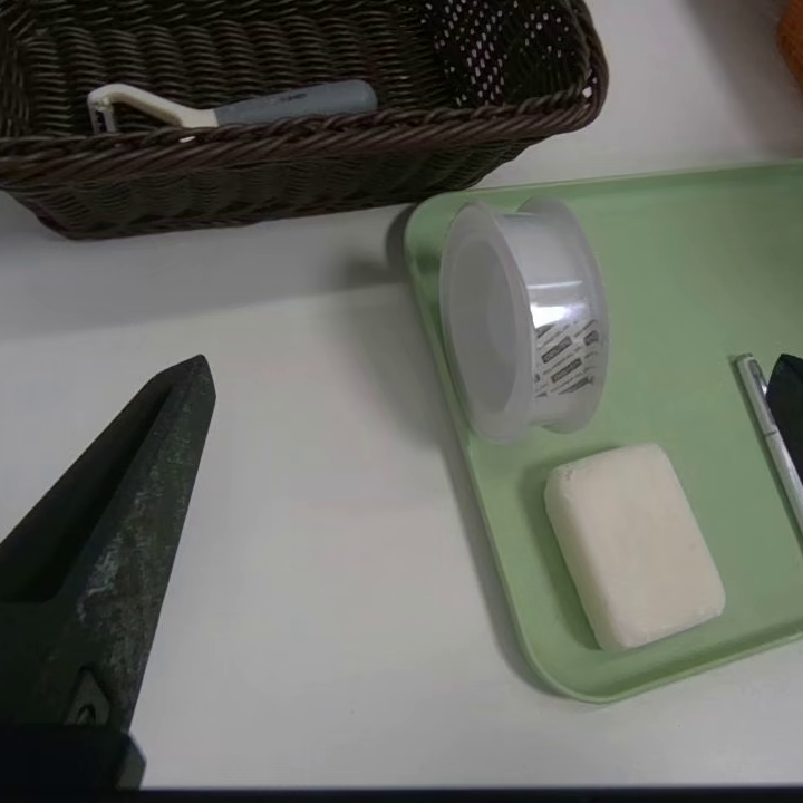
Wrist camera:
Which way should the camera turn, left or right, for the soap to leave the frame before whatever is at the centre of the current view does?

left

If the camera pans steadily, which direction, left or right, makes the soap drop out of view soonest?

left

Taking x to grow rightward, would the offset dx = x_object - x_centre for the tray near (717, 243) be positive or negative?

positive

